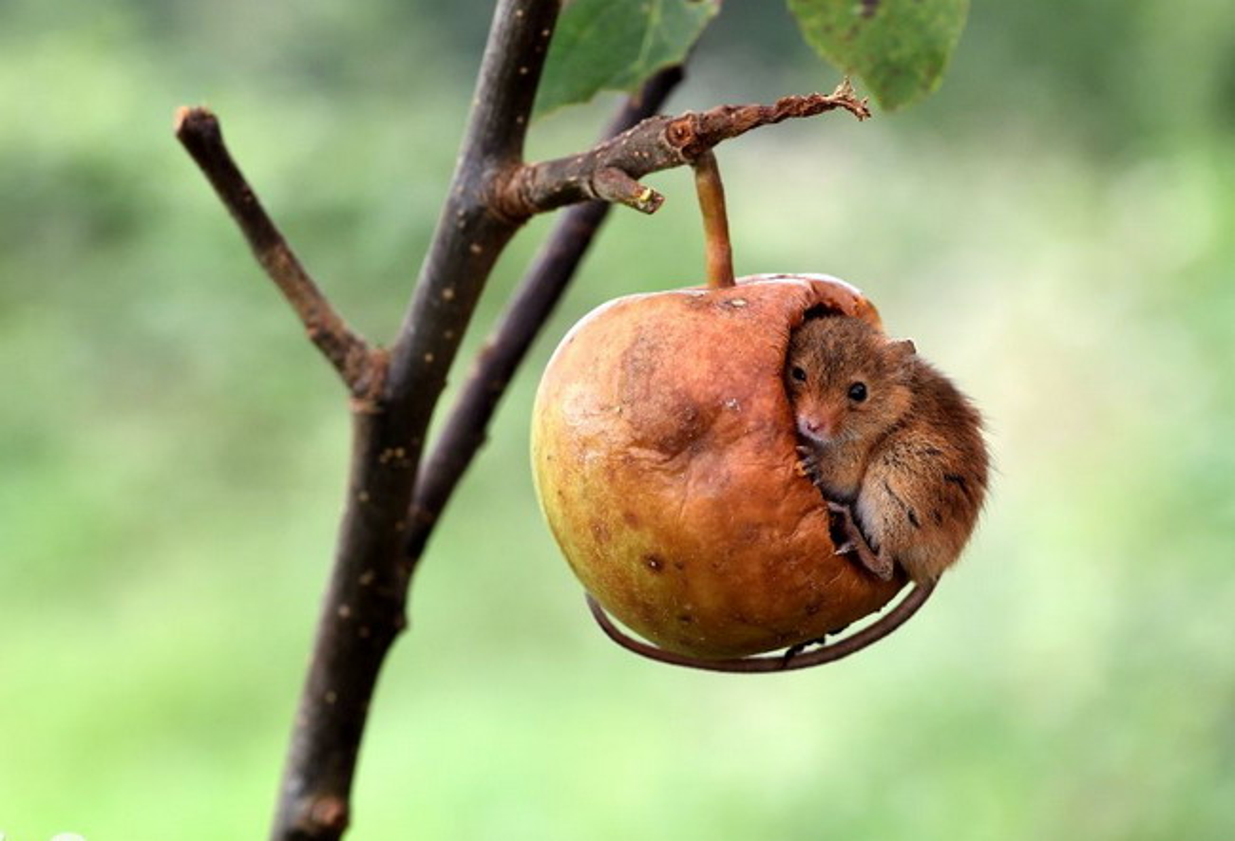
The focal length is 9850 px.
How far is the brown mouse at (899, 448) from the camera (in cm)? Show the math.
Edge pixels: (869, 323), (916, 584)
Actual size ≈ 3.9 cm
Apparent size = √((916 − 869)² + (584 − 323)²) = 265 px
Distance from the camera = focal length × actual size / apparent size = 9850 × 3.9 / 265 = 145.0 cm
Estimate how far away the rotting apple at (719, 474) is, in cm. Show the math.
Edge pixels: (741, 277), (739, 658)
Actual size ≈ 5.6 cm
Apparent size = √((741 − 739)² + (658 − 277)²) = 381 px
Distance from the camera = focal length × actual size / apparent size = 9850 × 5.6 / 381 = 144.8 cm
